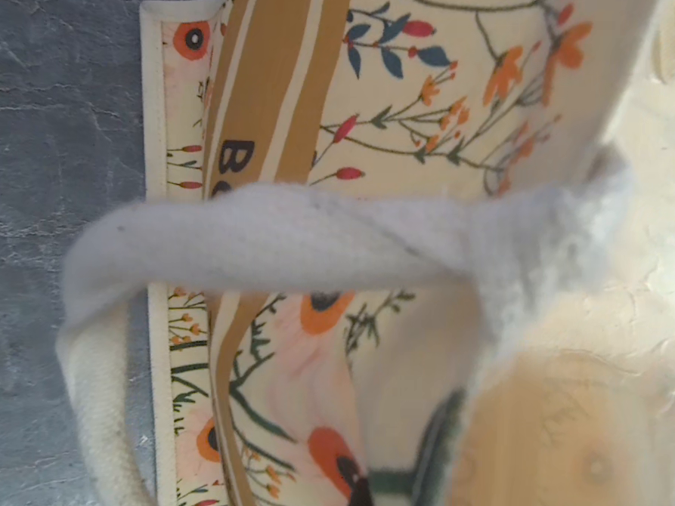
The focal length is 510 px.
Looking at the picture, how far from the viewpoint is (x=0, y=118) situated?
28.3 centimetres

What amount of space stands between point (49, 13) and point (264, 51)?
0.17 metres

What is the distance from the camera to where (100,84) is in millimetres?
300

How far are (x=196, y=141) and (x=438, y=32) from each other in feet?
0.73

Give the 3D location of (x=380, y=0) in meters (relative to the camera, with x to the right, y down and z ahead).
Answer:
(0.013, -0.068, 0.142)

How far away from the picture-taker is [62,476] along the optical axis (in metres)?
0.30

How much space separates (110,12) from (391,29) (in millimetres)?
229

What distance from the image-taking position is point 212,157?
22.9 cm

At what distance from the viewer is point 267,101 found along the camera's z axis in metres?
0.19

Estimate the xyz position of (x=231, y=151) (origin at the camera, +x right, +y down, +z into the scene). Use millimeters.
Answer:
(-42, -39, 211)

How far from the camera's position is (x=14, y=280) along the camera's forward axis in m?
0.29

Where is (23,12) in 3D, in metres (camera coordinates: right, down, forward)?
(-0.168, -0.123, 0.284)

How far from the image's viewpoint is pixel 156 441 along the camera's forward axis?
12.58 inches

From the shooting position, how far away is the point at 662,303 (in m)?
0.24

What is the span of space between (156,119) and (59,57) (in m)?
0.06

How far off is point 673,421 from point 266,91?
23.3 cm

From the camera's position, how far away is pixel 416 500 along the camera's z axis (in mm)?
75
